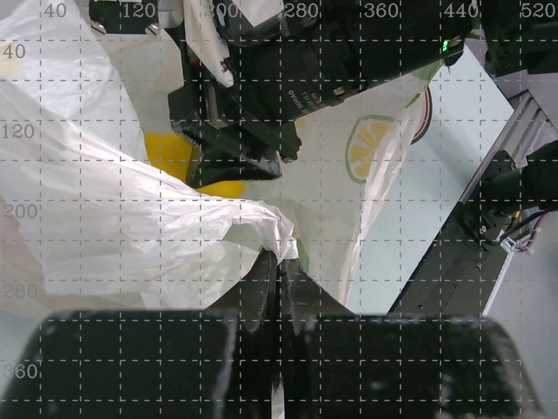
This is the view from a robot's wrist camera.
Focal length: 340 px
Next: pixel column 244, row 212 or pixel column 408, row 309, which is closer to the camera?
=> Pixel column 244, row 212.
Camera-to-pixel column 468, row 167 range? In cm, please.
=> About 55.1 centimetres.
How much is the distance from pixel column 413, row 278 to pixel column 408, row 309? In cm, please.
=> About 4.1 centimetres.
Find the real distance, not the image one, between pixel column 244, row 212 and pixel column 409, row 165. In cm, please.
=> About 41.6 centimetres.
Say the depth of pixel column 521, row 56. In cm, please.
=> About 14.8 centimetres.
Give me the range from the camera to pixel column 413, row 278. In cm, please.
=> About 43.8 centimetres.
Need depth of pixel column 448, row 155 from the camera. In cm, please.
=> About 53.6 centimetres.
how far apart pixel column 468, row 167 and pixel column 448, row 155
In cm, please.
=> About 4.6 centimetres.
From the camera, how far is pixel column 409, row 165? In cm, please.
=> About 48.9 centimetres.
